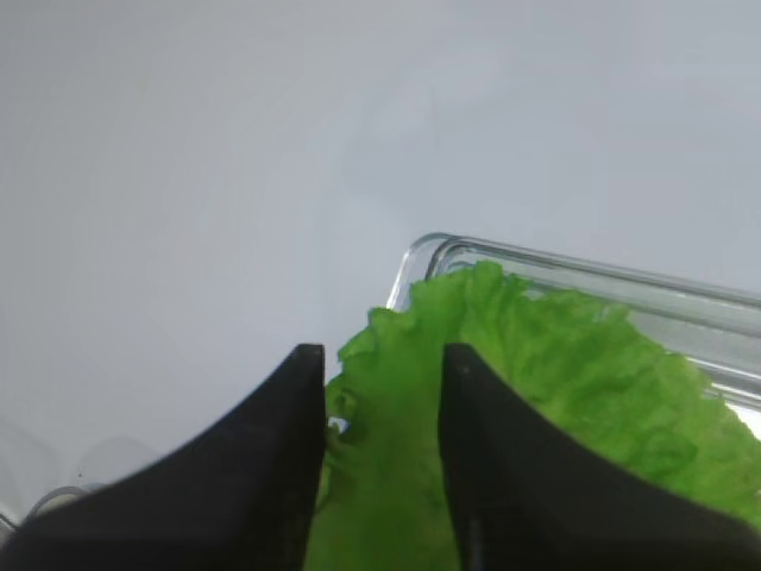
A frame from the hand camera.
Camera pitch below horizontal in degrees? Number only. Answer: 59
